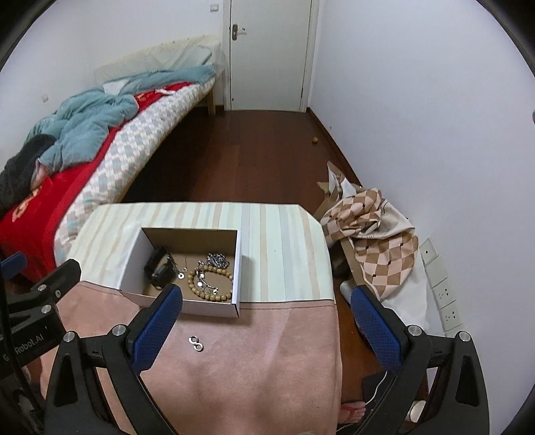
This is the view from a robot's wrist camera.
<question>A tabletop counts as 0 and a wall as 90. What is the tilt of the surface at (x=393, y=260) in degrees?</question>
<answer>41</answer>
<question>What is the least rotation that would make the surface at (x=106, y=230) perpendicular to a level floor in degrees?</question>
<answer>90</answer>
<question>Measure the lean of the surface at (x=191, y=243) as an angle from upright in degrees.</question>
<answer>3</answer>
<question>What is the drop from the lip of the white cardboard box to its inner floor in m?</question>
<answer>0.069</answer>
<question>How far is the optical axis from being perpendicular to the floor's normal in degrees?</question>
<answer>48</answer>
